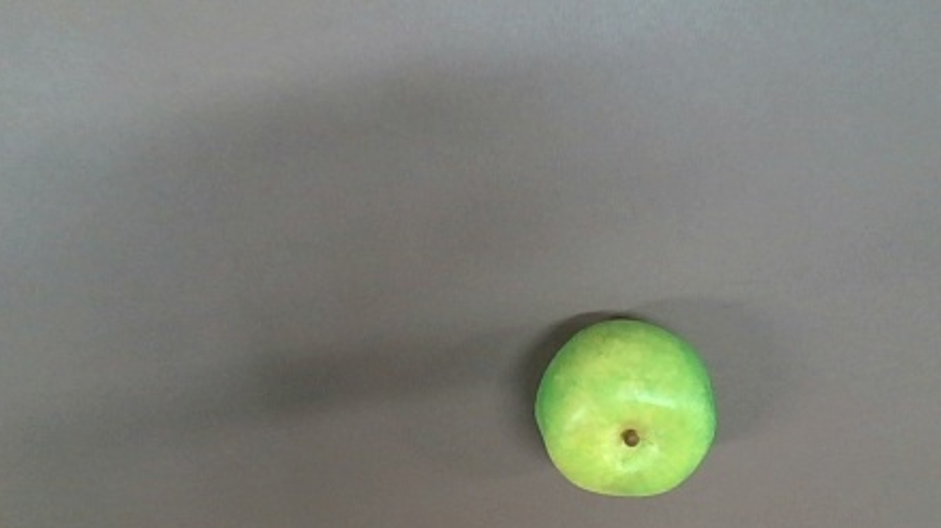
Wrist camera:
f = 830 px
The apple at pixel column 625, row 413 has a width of 8 cm.
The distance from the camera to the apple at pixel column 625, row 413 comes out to 36 cm.
